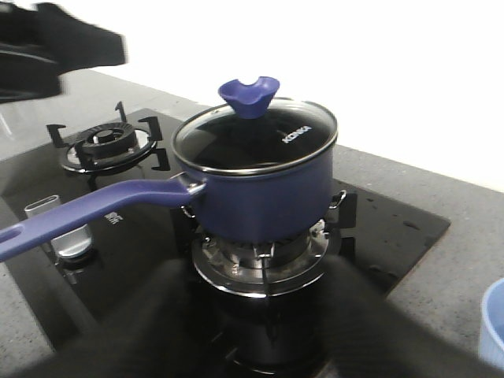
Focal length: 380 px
the blue knob grasp width:
0.047 m
the long blue handle at <37, 230> distance from viewpoint:
0.266 m
